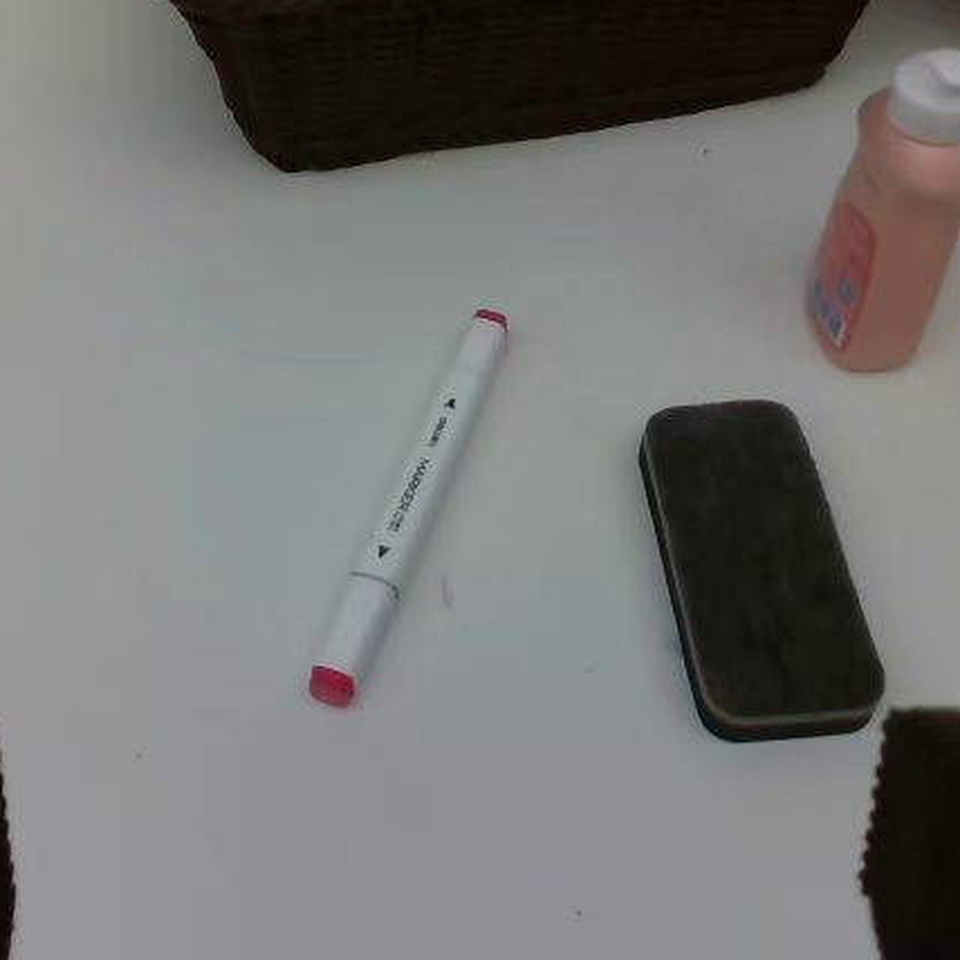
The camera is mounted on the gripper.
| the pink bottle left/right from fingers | right by 15.5 cm |
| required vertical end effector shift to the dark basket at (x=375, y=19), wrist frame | up by 2.0 cm |
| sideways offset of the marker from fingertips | left by 0.5 cm |
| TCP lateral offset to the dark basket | left by 0.8 cm |
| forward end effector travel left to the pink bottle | 31.5 cm |
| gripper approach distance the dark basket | 40.1 cm |
